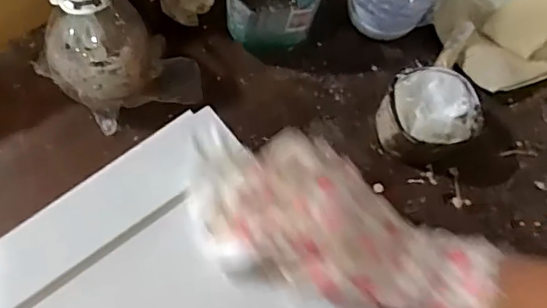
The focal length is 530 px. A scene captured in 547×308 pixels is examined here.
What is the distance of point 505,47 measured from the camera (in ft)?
1.780

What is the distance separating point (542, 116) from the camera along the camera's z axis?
53.3cm

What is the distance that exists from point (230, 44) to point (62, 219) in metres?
0.242

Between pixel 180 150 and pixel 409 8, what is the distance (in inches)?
10.20

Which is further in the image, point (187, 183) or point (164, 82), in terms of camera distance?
point (164, 82)

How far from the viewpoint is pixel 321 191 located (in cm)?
32.5

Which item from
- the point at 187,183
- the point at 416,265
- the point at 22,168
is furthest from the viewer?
the point at 22,168

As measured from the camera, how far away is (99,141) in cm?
44.7

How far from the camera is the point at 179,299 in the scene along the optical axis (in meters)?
0.348

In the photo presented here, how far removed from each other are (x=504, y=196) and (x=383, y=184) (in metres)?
0.103

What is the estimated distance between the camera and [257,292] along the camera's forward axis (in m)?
0.349

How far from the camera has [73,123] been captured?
1.475 ft

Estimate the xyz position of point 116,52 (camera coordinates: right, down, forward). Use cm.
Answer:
(-12.5, -8.1, 40.3)

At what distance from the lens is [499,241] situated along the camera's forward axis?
1.589ft

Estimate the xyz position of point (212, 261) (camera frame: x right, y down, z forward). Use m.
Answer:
(-0.042, 0.072, 0.353)

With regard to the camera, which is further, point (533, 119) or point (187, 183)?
point (533, 119)

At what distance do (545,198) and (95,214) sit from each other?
379 mm

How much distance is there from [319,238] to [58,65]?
25.1cm

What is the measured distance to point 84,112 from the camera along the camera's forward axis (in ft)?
1.497

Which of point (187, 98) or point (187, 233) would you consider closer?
point (187, 233)

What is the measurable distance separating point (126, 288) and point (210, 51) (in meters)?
0.248

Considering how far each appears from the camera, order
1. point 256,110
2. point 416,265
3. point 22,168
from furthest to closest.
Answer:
point 256,110 → point 22,168 → point 416,265

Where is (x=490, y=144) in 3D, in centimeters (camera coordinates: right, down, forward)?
(18.7, -0.9, 51.3)
